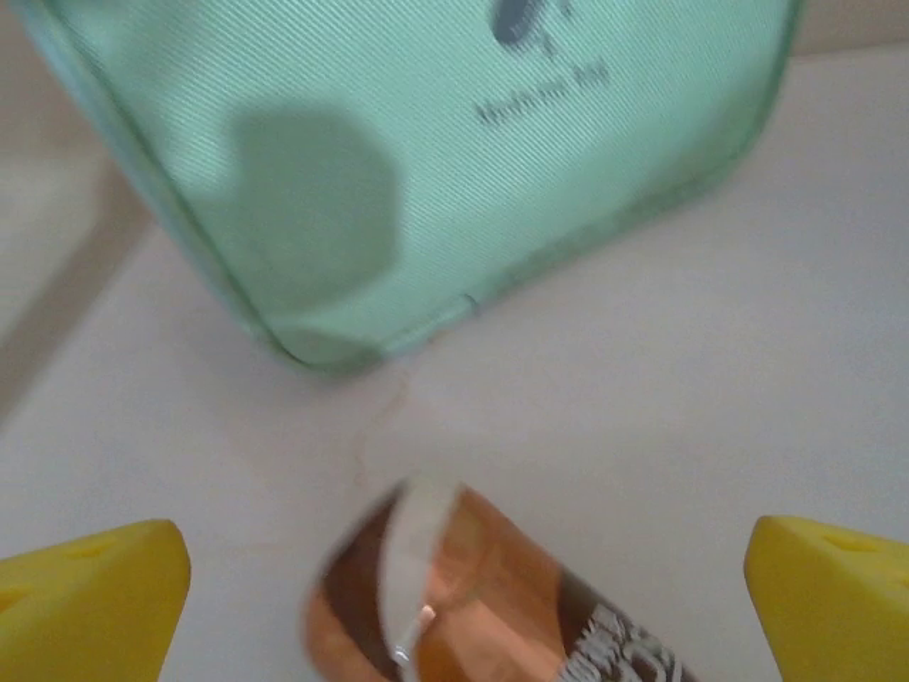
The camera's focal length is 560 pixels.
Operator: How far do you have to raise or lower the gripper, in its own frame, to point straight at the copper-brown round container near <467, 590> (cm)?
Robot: Down 3 centimetres.
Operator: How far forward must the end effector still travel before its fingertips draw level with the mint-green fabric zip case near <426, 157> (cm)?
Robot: 12 centimetres.
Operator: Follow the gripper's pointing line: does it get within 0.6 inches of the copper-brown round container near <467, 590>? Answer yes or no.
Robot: No.
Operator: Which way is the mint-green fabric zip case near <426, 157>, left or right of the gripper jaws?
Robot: Left.
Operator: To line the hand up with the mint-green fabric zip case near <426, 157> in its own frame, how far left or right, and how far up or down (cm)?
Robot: Left 1 centimetre; up 5 centimetres.
